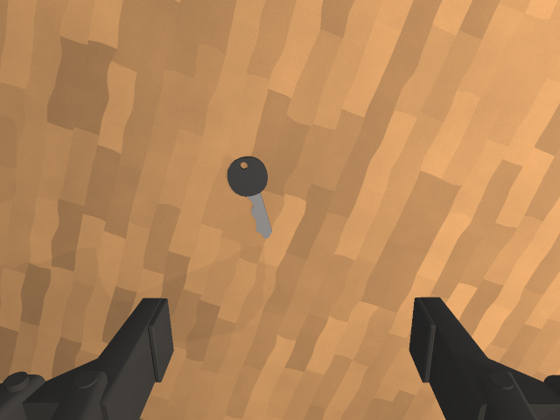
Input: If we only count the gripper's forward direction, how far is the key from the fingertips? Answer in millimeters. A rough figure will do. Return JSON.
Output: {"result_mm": 104}
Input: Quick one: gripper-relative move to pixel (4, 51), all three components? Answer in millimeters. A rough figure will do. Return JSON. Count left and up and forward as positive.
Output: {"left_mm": 140, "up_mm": 82, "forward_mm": 105}
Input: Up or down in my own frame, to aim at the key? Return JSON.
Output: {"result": "up"}
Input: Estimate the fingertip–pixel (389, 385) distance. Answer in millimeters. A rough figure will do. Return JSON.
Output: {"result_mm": 177}
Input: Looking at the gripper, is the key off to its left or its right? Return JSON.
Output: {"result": "left"}
